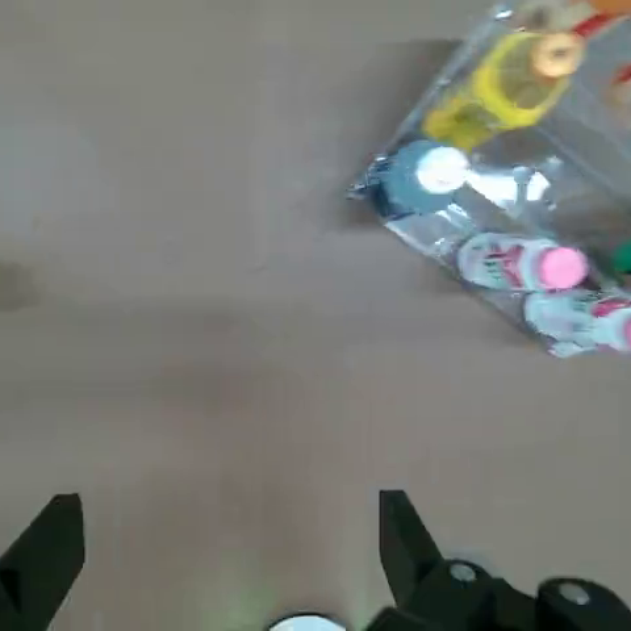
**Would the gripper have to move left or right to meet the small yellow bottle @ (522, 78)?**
right

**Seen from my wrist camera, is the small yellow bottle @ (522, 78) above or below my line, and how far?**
up by 19.9 cm

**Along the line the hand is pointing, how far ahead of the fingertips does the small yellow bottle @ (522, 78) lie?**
22.5 cm

